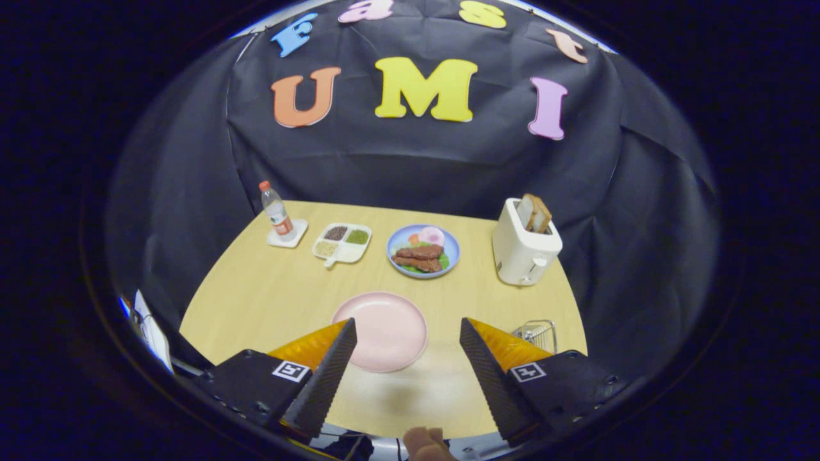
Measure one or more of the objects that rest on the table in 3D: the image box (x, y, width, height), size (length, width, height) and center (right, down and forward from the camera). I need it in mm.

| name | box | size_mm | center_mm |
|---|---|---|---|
| white divided dish | [313, 223, 59, 45] | [151, 119, 19] | [-190, 64, 567] |

